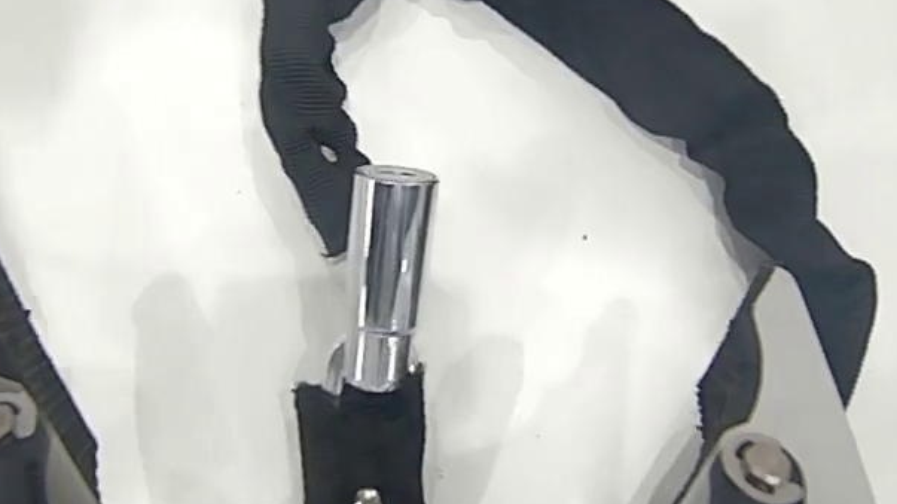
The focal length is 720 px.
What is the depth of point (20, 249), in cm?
19.0
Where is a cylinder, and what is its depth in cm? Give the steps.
Pixel: (391, 199)
Edges: (367, 389), (397, 167)
Apparent size = sqrt((397 - 367)^2 + (389 - 167)^2) = 224 px
True size: about 4.9 cm
Distance from the camera = focal length * true size / apparent size = 720 * 4.9 / 224 = 15.8 cm
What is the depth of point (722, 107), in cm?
18.2
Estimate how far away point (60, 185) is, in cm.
19.5
